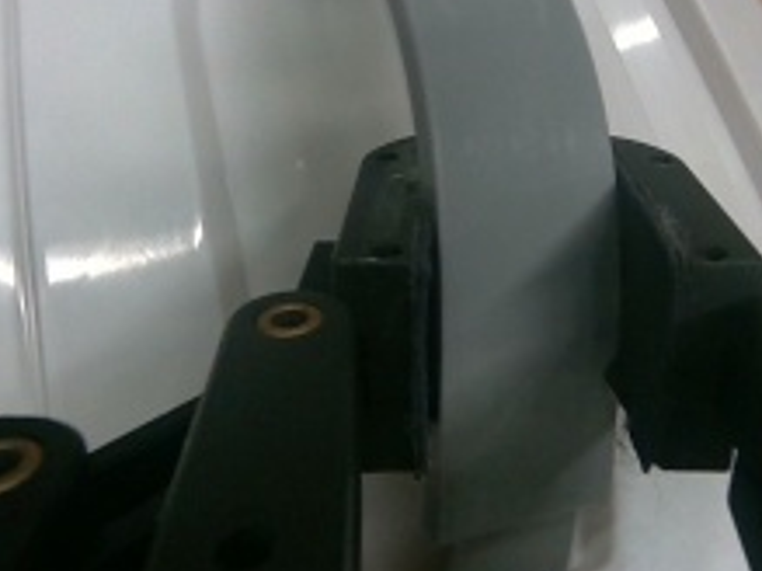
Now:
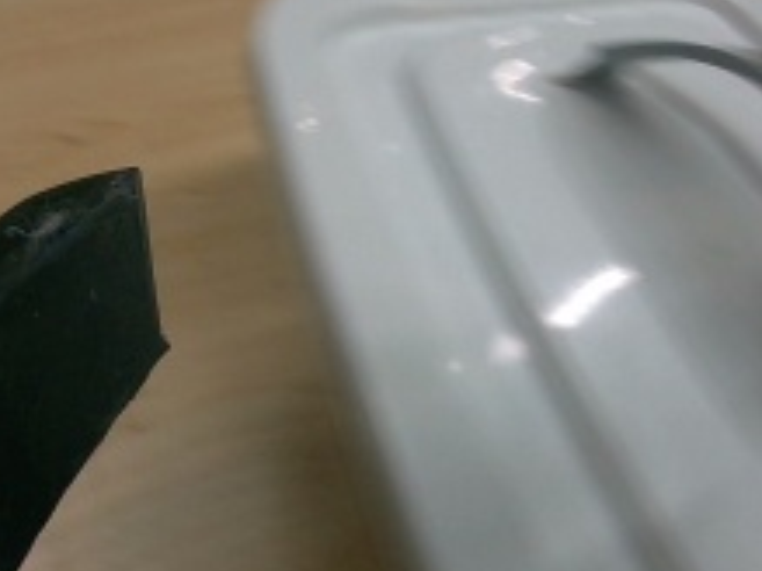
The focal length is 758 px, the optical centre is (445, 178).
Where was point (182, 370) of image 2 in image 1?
out of view
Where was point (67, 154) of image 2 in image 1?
out of view
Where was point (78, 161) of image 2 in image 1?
out of view
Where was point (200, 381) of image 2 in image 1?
out of view
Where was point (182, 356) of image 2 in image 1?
out of view
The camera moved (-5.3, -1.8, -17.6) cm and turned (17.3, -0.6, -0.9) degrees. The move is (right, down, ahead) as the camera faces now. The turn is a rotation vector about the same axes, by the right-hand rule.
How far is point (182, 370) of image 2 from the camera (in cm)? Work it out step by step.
Same point in image 1: out of view, so can't triangulate
Estimated depth: about 26.6 cm
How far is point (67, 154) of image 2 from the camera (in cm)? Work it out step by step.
Same point in image 1: out of view, so can't triangulate
Estimated depth: about 32.6 cm
